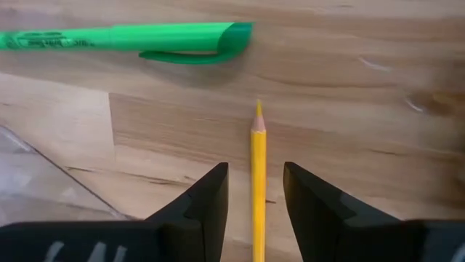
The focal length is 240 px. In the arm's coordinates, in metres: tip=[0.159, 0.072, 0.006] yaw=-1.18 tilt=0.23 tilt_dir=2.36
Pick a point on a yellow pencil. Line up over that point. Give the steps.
Yellow pencil: at (258, 183)
Going straight down, the gripper lands at: (263, 151)
Offset right in the picture ≈ -0.002 m
Offset up in the picture ≈ -0.022 m
Picture right, in the arm's axes = (cos(yaw), sin(yaw)) = (cos(-1.18), sin(-1.18)) = (0.381, -0.925)
Picture up, in the arm's axes = (-sin(yaw), cos(yaw)) = (0.925, 0.381)
Move = offset right × picture right + offset up × picture up = -0.002 × (0.381, -0.925) + (-0.022) × (0.925, 0.381) = (-0.021, -0.007) m
Target = tip + move = (0.159, 0.072) + (-0.021, -0.007) = (0.138, 0.065) m
Length of the move = √((-0.021)² + (-0.007)²) = 0.022 m
Already lined up (within 0.02 m)? 0.022 ≥ 0.02, so no
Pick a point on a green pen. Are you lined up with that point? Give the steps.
Green pen: at (131, 38)
Going straight down, the gripper lands at: (263, 151)
Offset right in the picture ≈ -0.062 m
Offset up in the picture ≈ 0.055 m
Picture right, in the arm's axes = (cos(yaw), sin(yaw)) = (cos(-1.18), sin(-1.18)) = (0.381, -0.925)
Picture up, in the arm's axes = (-sin(yaw), cos(yaw)) = (0.925, 0.381)
Move = offset right × picture right + offset up × picture up = -0.062 × (0.381, -0.925) + 0.055 × (0.925, 0.381) = (0.027, 0.078) m
Target = tip + move = (0.159, 0.072) + (0.027, 0.078) = (0.186, 0.150) m
Length of the move = √(0.027² + 0.078²) = 0.083 m
Lined up (within 0.02 m)? 0.083 ≥ 0.02, so no
